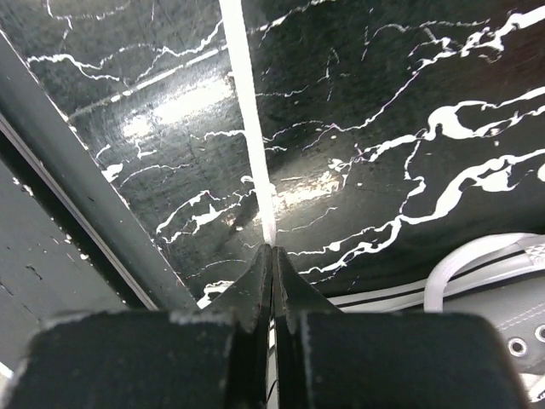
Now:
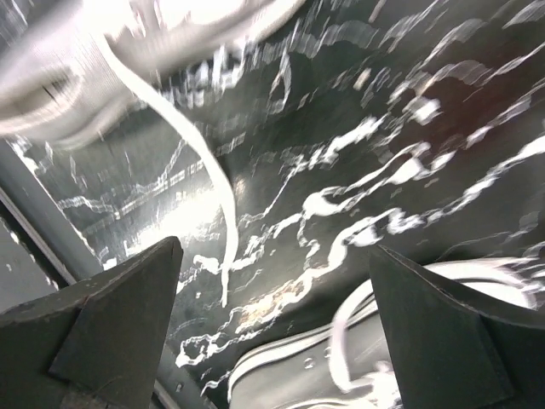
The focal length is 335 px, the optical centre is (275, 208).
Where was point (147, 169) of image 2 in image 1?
[185, 21]
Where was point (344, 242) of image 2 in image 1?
[462, 186]
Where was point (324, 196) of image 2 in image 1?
[458, 113]
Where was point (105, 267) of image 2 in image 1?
[107, 178]
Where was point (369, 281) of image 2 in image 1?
[480, 240]
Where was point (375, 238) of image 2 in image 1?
[505, 187]
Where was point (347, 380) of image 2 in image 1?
hidden
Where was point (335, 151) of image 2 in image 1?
[502, 40]
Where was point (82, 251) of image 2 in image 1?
[69, 146]
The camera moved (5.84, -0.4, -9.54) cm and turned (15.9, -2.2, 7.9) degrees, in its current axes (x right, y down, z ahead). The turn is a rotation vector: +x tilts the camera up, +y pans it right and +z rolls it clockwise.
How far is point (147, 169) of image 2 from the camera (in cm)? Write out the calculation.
Same point in image 1: (185, 21)
Lens distortion: small
With the camera's turn undone = (185, 21) rotated by (-15.9, 2.2, -7.9) degrees = (191, 141)
Shift in x = 191 - 147 = 44 px
Pixels from centre = 191 - 275 = -84 px
Depth = (focal length * move right - pixels from centre * move ahead) / shift = (335 * 5.84 - (-84) * (-9.54)) / 44 = (1956.4 - 801.36) / 44 = 1155.04 / 44 = 26.3 cm
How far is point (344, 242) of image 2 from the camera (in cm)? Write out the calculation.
Same point in image 1: (462, 186)
Lens distortion: small
With the camera's turn undone = (462, 186) rotated by (-15.9, 2.2, -7.9) degrees = (483, 253)
Shift in x = 483 - 344 = 139 px
Pixels from centre = 483 - 275 = 208 px
Depth = (focal length * move right - pixels from centre * move ahead) / shift = (335 * 5.84 - 208 * (-9.54)) / 139 = (1956.4 - (-1984.32)) / 139 = 3940.72 / 139 = 28.4 cm
